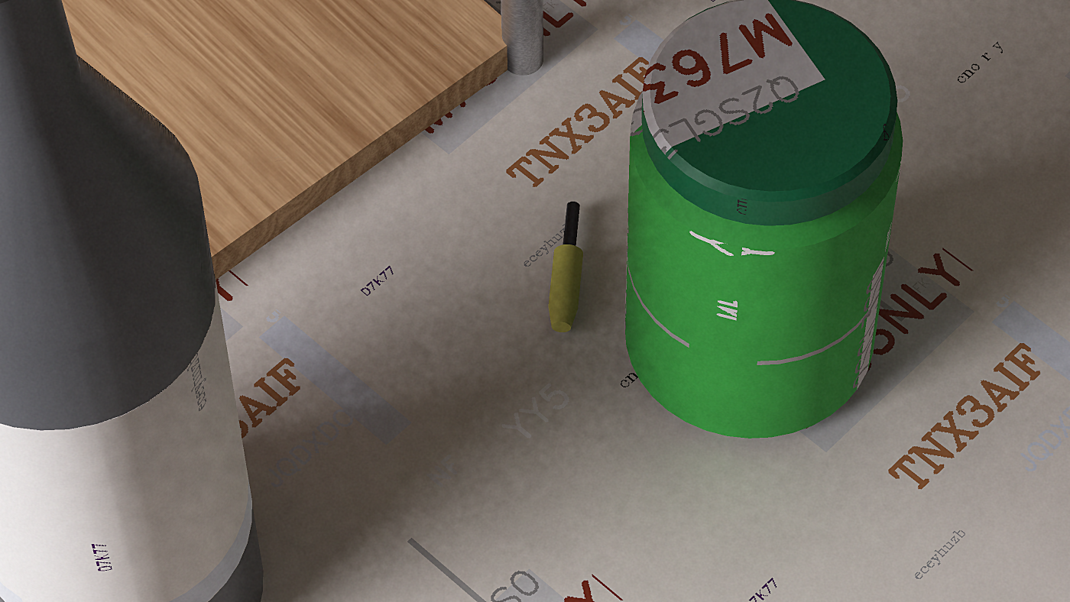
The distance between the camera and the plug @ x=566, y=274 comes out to 975 mm.
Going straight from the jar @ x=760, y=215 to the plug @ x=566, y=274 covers 129 mm.
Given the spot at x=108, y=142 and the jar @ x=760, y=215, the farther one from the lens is the jar @ x=760, y=215.
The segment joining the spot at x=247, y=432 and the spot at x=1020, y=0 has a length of 287 mm.
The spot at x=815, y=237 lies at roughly 865 mm from the camera.
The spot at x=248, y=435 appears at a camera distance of 956 mm.
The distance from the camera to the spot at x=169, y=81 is 1011 mm.
